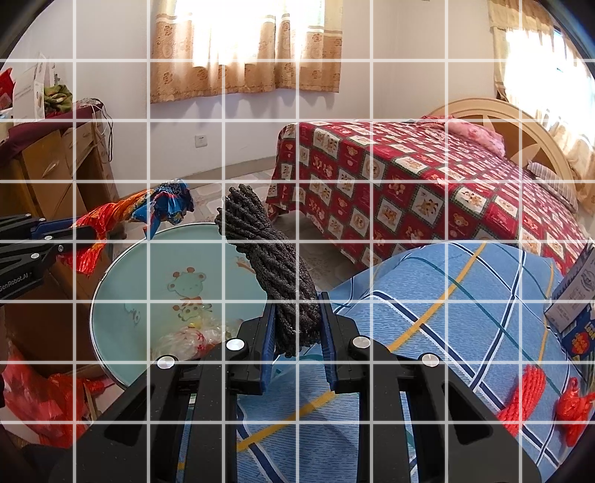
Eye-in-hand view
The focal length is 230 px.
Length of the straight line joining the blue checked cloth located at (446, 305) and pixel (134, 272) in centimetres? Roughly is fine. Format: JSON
{"estimate_cm": 36}
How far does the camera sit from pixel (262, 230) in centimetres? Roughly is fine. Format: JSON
{"estimate_cm": 14}
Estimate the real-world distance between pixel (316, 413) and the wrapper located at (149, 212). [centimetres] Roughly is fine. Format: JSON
{"estimate_cm": 17}
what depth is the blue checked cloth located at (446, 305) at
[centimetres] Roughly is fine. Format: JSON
{"estimate_cm": 18}
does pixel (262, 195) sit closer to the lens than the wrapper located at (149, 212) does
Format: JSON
{"estimate": false}
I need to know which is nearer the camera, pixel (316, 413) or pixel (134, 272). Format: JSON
{"estimate": "pixel (316, 413)"}
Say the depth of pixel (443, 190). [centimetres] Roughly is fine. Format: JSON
{"estimate_cm": 47}
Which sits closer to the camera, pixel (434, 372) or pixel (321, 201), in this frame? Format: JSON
{"estimate": "pixel (434, 372)"}
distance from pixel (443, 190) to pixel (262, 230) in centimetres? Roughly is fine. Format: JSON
{"estimate_cm": 52}
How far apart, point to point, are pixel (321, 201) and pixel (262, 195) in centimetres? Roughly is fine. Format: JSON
{"estimate_cm": 73}
